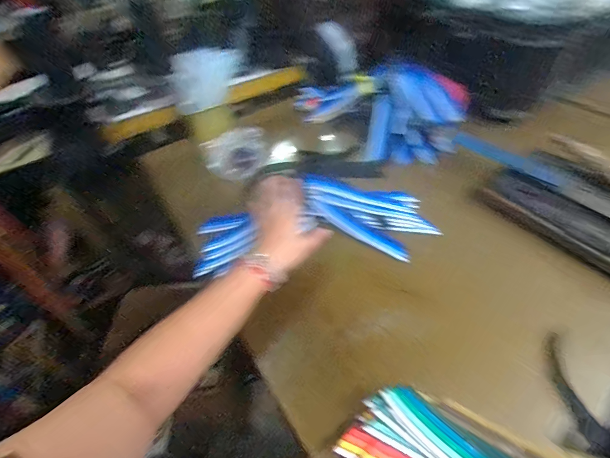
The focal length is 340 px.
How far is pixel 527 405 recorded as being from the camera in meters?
0.389

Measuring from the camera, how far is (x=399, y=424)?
324mm

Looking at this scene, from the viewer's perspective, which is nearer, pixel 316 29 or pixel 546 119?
pixel 546 119

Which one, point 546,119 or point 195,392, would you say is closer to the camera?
point 195,392

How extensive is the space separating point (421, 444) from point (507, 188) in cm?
43.4

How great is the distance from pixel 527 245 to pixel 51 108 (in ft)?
3.271

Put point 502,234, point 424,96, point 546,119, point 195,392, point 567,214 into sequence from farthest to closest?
point 546,119, point 424,96, point 502,234, point 567,214, point 195,392

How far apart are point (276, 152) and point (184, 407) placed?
0.623 m

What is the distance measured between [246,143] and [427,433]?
675mm

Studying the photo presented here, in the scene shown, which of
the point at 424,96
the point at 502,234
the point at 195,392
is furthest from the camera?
the point at 424,96

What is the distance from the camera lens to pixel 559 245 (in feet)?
1.674

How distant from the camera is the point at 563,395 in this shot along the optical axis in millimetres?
371

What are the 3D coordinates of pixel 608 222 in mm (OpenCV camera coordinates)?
(421, -8, 469)

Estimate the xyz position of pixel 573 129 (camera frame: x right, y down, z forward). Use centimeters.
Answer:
(60.1, -22.4, 76.0)

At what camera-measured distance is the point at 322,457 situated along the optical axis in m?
0.359

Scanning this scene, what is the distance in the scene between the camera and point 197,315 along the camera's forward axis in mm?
378

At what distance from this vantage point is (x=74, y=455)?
0.309 meters

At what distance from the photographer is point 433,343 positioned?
0.464m

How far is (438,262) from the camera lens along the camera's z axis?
0.615 m

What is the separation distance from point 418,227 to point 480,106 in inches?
17.76

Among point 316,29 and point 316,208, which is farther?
point 316,29

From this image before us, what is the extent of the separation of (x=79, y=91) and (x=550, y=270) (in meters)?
0.971

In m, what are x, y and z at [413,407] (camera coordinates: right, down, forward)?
(0.104, 0.170, 0.323)
